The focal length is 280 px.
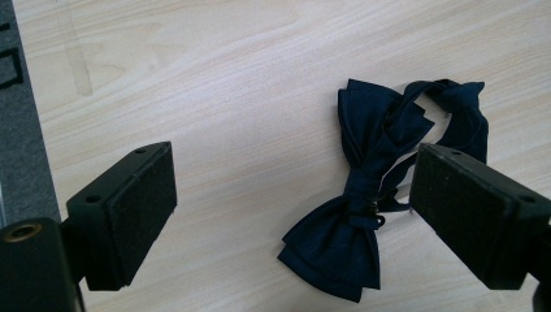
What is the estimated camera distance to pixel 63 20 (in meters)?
0.183

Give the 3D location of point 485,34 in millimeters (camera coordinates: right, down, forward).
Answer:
(132, -77, 176)

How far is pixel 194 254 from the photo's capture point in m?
0.161

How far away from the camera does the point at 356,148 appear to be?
0.496 ft

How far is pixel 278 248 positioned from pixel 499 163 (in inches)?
5.47

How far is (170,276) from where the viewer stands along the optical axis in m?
0.159

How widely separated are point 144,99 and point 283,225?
11.5 cm

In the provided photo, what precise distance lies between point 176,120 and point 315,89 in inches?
3.43

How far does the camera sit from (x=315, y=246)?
0.152m

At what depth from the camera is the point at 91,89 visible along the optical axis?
0.577ft

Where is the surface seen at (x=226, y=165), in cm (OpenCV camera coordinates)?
(-2.9, 0.6, 16.7)

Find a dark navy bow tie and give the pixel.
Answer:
[354, 215]

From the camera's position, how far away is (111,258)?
0.066m

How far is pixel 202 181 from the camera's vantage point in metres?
0.166

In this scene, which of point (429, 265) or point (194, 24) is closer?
point (429, 265)

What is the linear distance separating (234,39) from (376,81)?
0.303 feet

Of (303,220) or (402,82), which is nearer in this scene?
(303,220)
